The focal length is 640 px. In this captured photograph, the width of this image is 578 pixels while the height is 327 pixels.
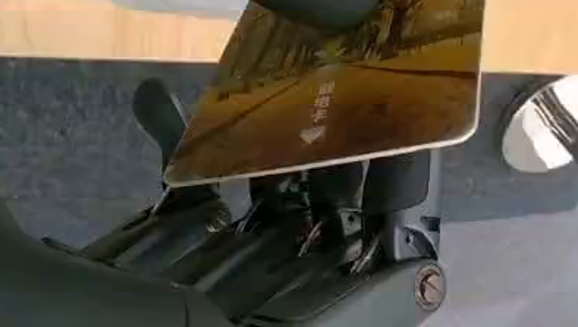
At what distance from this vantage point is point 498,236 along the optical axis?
188.3 centimetres

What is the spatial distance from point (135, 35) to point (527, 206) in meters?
1.75

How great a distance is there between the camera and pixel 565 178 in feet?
5.83

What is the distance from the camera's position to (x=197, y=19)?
9.79 inches

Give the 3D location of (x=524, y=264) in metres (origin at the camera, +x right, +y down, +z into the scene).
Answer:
(0.797, 0.344, 2.061)

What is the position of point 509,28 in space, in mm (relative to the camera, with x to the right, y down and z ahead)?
(110, -67, 303)

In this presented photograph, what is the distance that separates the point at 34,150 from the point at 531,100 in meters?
1.06

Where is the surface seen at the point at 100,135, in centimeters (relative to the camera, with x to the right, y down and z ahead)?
(-34.7, -5.3, 125.7)

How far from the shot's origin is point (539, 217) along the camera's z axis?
1.89m

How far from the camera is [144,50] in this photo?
0.858ft

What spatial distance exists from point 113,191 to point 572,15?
118.0 centimetres

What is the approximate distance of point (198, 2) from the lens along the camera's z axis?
0.728 feet

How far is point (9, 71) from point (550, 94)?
3.715ft

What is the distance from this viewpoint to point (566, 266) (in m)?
2.17

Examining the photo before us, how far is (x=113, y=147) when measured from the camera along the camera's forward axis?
4.221 feet

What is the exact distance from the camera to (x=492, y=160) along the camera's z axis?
1609 millimetres
